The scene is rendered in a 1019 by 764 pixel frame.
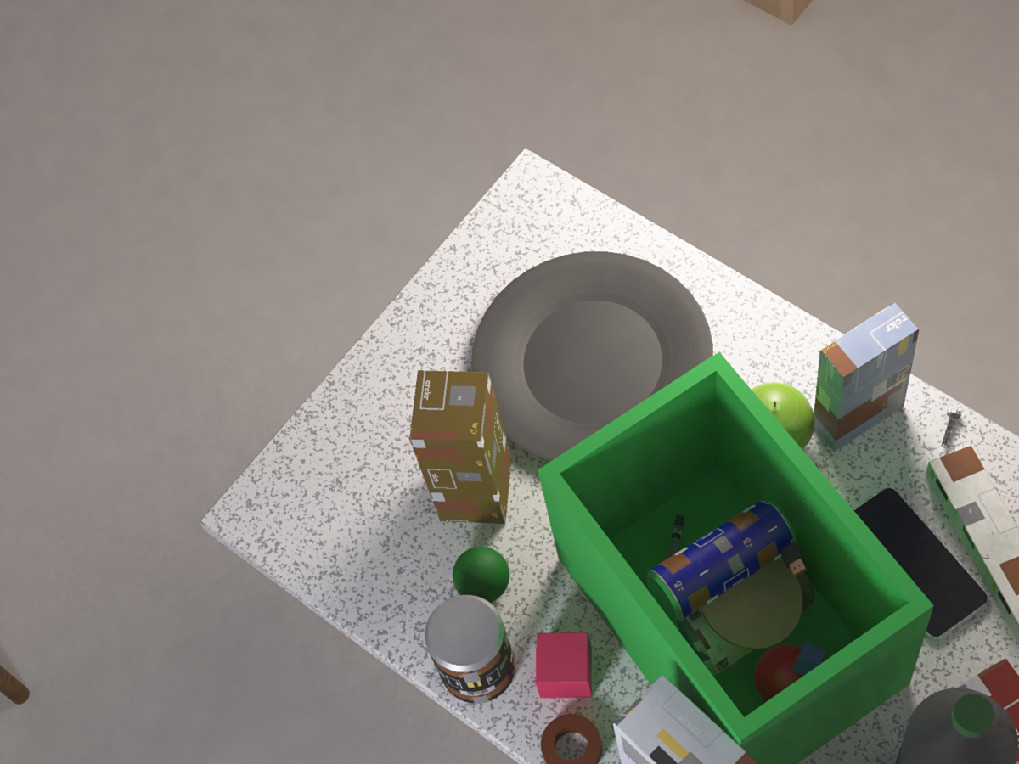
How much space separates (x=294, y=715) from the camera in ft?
8.37

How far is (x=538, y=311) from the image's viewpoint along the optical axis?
75.25 inches

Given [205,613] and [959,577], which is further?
[205,613]

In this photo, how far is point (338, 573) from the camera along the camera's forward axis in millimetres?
1808

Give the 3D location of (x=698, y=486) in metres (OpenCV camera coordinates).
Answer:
(0.191, 0.106, 1.805)

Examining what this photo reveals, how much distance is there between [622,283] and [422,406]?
13.68 inches

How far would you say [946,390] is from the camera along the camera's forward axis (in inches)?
105.00

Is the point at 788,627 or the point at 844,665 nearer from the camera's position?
the point at 844,665

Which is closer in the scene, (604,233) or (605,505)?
(605,505)

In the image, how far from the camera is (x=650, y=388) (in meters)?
1.86

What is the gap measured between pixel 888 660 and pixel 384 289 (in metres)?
1.45

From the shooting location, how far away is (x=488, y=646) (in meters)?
1.64

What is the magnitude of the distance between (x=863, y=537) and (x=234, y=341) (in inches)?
59.64

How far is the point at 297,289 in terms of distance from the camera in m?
2.87

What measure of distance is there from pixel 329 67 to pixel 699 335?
1389 mm

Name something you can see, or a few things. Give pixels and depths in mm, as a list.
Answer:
- box (864, 376): 1688 mm
- block (564, 665): 1687 mm

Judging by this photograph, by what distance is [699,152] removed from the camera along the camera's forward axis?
2905 mm

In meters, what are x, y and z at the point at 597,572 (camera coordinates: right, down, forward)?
(0.080, 0.173, 1.623)
